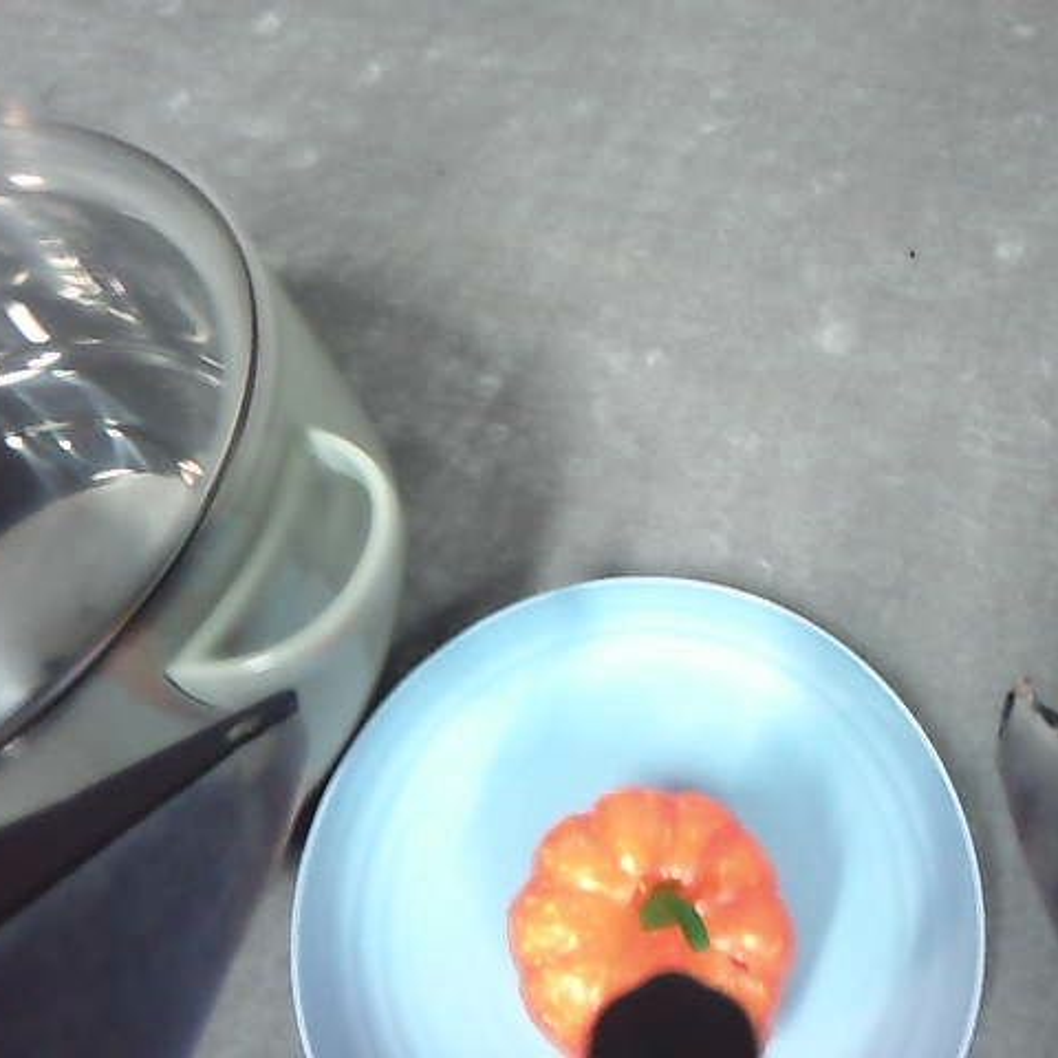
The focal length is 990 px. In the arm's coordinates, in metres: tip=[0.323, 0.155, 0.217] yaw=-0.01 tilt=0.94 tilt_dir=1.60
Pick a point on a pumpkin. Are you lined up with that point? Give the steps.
Pumpkin: pixel (649, 918)
Where the gripper would land if lowered vertically: (676, 929)
Error right in the image ≈ -0.007 m
Error up in the image ≈ 0.003 m
Image right, in the arm's axes = (cos(yaw), sin(yaw)) = (cos(-0.01), sin(-0.01)) = (1.000, -0.010)
Image up, in the arm's axes = (-sin(yaw), cos(yaw)) = (0.010, 1.000)
Move = error right · image right + error up · image up = -0.007 · (1.000, -0.010) + 0.003 · (0.010, 1.000) = (-0.007, 0.003) m
Target = tip + move = (0.323, 0.155) + (-0.007, 0.003) = (0.316, 0.158) m
Length of the move = √((-0.007)² + 0.003²) = 0.008 m
Lined up (within 0.02 m)? 0.008 < 0.02, so yes
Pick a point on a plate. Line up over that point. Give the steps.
Plate: pixel (838, 728)
Where the gripper would land if lowered vertically: (676, 929)
Error right in the image ≈ 0.052 m
Error up in the image ≈ 0.072 m
Image right, in the arm's axes = (cos(yaw), sin(yaw)) = (cos(-0.01), sin(-0.01)) = (1.000, -0.010)
Image up, in the arm's axes = (-sin(yaw), cos(yaw)) = (0.010, 1.000)
Move = error right · image right + error up · image up = 0.052 · (1.000, -0.010) + 0.072 · (0.010, 1.000) = (0.053, 0.071) m
Target = tip + move = (0.323, 0.155) + (0.053, 0.071) = (0.376, 0.226) m
Length of the move = √(0.053² + 0.071²) = 0.089 m
Lined up already (within 0.02 m)? 0.089 ≥ 0.02, so no
